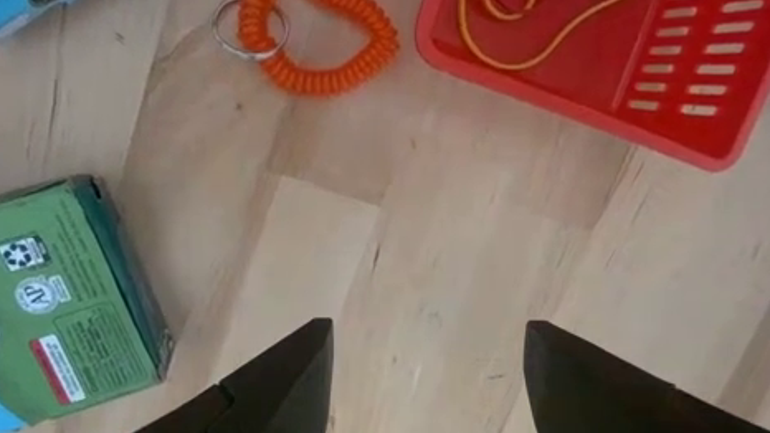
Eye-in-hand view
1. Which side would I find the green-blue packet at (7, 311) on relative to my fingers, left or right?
Easy: left.
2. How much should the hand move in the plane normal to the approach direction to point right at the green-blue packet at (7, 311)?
The gripper should go 13.0 centimeters to the left and 2.2 centimeters down.
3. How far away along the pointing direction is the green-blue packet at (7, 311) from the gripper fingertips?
5.4 centimeters in the pointing direction.
